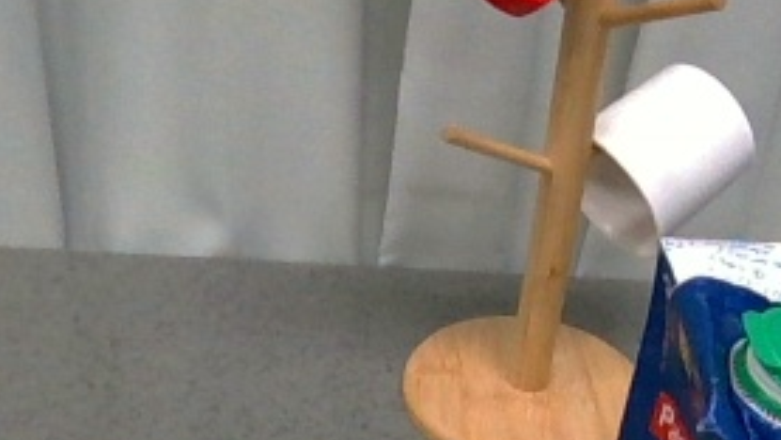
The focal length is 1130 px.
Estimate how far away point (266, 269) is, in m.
0.69
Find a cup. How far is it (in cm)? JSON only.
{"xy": [675, 142], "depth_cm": 50.8}
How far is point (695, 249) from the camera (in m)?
0.32
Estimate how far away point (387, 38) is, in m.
0.64
